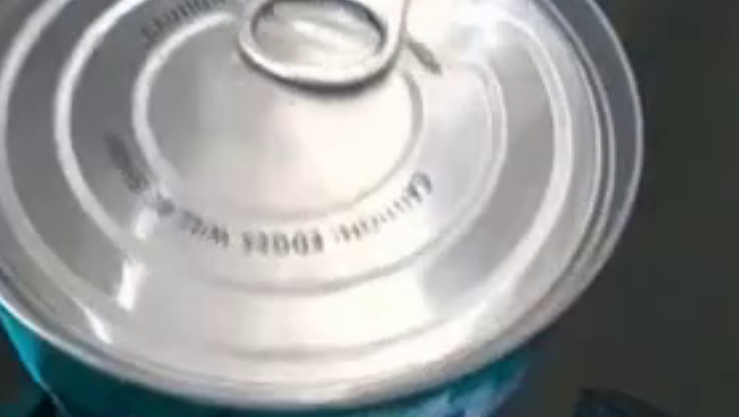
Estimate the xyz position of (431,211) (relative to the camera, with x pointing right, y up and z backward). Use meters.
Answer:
(0.006, 0.000, -0.090)

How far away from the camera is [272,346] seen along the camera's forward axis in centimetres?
8.0

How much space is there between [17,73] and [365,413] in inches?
2.07

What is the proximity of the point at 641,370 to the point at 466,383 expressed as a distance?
47 mm

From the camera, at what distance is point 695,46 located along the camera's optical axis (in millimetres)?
163

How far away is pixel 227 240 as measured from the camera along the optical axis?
0.09m

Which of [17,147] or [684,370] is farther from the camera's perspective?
[684,370]

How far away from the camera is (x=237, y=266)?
0.08 meters

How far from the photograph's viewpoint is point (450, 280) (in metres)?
0.09

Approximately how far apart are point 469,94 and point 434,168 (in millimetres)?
11

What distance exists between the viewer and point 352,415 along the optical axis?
0.08m

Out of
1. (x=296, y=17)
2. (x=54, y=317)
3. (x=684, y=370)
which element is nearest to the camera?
(x=54, y=317)

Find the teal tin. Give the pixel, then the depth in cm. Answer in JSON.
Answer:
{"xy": [285, 187], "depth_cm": 8.9}

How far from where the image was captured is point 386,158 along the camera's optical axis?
0.09 meters

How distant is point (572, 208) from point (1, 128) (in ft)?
0.20

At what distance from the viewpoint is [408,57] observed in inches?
3.91

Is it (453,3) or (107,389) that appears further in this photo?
(453,3)

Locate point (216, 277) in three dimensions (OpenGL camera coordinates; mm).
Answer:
(-15, -7, -83)
